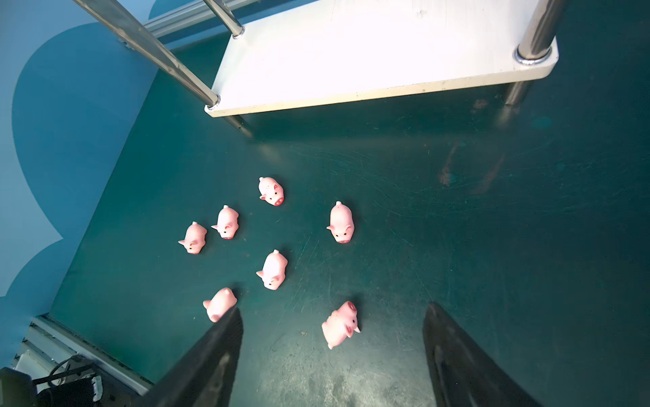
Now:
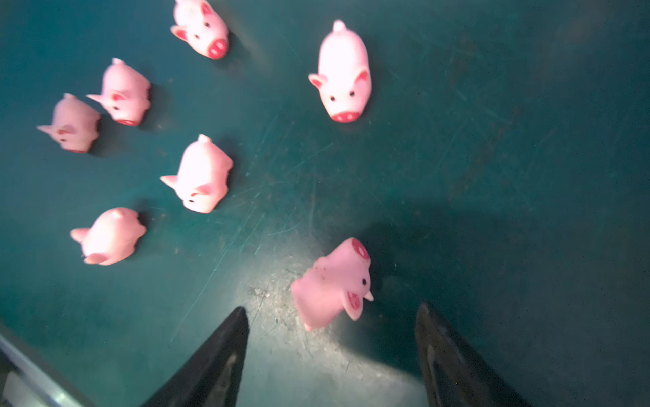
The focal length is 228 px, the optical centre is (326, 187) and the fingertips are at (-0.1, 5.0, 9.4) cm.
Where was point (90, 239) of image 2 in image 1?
[211, 306]
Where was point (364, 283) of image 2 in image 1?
[353, 322]
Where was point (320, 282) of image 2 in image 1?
[334, 322]
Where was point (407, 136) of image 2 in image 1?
[371, 250]
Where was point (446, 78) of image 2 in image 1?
[386, 224]
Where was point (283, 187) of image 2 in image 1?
[314, 275]
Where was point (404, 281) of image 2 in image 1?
[374, 321]
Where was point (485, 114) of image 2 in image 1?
[403, 241]
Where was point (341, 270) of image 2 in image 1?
[344, 316]
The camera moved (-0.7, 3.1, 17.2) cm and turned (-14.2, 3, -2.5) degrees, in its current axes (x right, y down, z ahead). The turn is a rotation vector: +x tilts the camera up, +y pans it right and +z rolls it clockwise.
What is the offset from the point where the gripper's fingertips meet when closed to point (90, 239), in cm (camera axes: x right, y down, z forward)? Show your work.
In image 1: (211, 306)
Lens distortion: small
With the camera's turn undone = (211, 306) rotated by (14.2, -3, 2.5) degrees = (203, 238)
Disparity in x = 203 - 90 = 113 px
Pixels from centre = 203 - 326 = -123 px
Depth = (focal length * move right - pixels from centre * move ahead) / disparity = (228 * (-0.7) - (-123) * 17.2) / 113 = (-159.6 - (-2115.6)) / 113 = 1956 / 113 = 17.3 cm
Right of the camera ≈ -17.9 cm
Down from the camera ≈ 3.7 cm
From the fingertips = (right, down, depth) - fingertips = (-17.9, 3.7, 17.3) - (-0.1, 5.0, 9.4) = (-17.8, -1.3, 7.9) cm
Between the fingers? no
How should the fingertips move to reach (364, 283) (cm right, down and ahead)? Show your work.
In image 1: (353, 322)
Lens distortion: small
With the camera's turn undone = (353, 322) rotated by (14.2, -3, 2.5) degrees = (335, 255)
Disparity in x = 335 - 364 = -29 px
Pixels from centre = 335 - 326 = 9 px
Depth = (focal length * move right - pixels from centre * move ahead) / disparity = (228 * (-0.7) - 9 * 17.2) / (-29) = (-159.6 - 154.8) / (-29) = -314.4 / (-29) = 10.8 cm
Right of the camera ≈ 1.8 cm
Down from the camera ≈ 4.3 cm
From the fingertips = (right, down, depth) - fingertips = (1.8, 4.3, 10.8) - (-0.1, 5.0, 9.4) = (1.9, -0.7, 1.4) cm
Between the fingers? no
